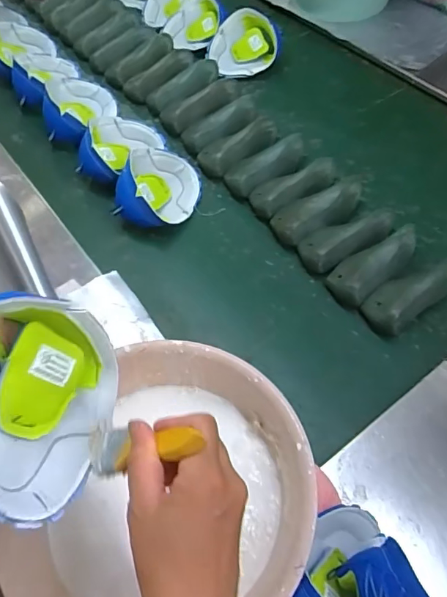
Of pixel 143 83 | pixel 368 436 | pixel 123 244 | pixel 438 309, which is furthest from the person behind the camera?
pixel 143 83

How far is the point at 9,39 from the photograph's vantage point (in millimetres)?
1102

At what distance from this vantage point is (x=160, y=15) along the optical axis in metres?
1.238

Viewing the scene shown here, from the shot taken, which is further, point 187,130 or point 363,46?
point 363,46

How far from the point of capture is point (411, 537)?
1.734 ft

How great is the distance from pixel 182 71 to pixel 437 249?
0.655 m

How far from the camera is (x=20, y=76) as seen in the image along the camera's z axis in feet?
3.252

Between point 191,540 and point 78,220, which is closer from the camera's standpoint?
point 191,540

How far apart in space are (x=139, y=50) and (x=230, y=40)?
21.3 centimetres

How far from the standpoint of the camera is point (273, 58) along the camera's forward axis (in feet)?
3.496

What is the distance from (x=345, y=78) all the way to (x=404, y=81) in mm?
129

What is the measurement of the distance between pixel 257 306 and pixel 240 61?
663 millimetres

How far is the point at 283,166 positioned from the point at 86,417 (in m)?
0.641

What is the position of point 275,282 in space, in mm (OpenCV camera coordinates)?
(86, -26, 761)

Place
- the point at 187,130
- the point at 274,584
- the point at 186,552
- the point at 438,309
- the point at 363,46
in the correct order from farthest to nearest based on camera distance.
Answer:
the point at 363,46
the point at 187,130
the point at 438,309
the point at 274,584
the point at 186,552

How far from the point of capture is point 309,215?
0.788 meters

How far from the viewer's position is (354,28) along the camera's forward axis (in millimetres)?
1147

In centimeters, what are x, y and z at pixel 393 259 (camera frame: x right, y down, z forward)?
(26.6, -6.1, 71.5)

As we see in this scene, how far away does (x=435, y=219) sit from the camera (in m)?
0.819

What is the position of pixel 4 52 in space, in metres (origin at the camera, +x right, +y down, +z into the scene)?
(-0.508, -0.568, 1.067)

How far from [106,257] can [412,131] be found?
659 millimetres

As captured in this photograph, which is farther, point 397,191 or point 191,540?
point 397,191

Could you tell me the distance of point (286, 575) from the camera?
1.307 feet
